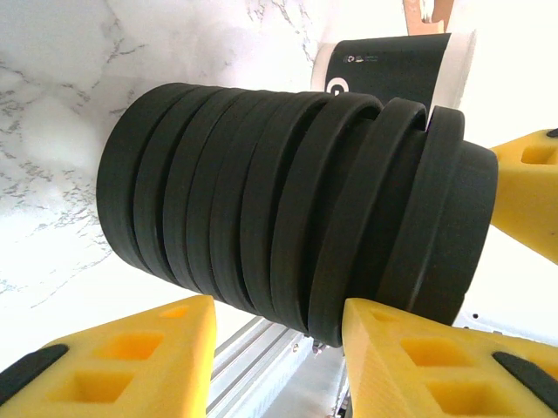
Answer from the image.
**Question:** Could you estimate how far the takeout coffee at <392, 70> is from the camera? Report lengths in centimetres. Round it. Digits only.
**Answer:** 24

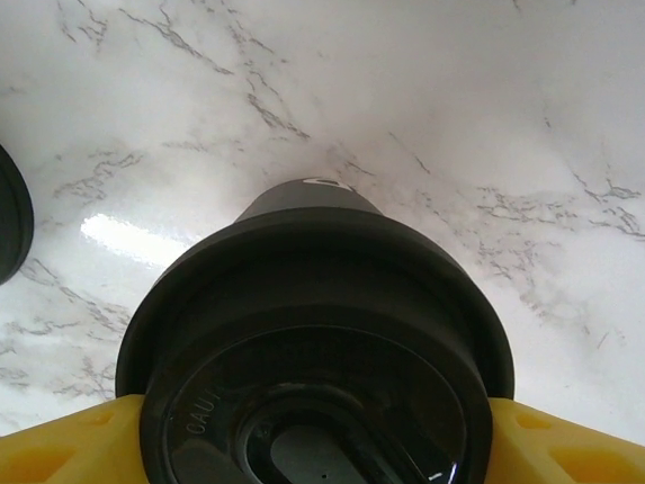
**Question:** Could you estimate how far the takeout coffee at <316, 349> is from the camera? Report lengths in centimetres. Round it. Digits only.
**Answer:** 8

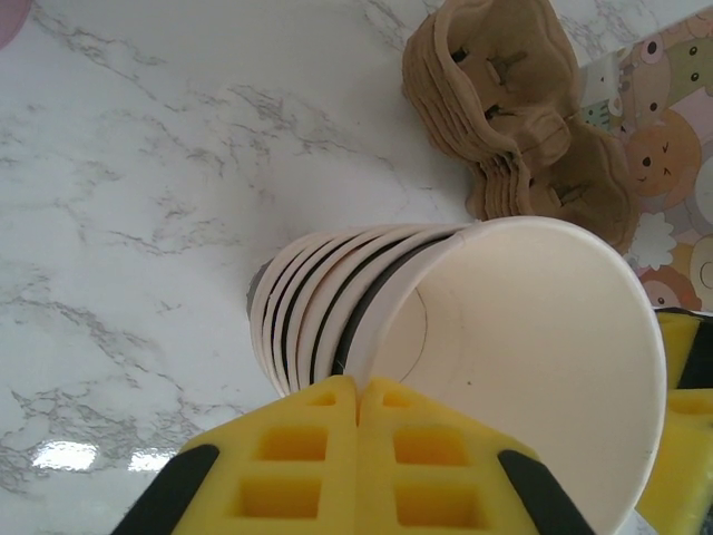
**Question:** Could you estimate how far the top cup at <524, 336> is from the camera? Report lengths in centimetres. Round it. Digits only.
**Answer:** 15

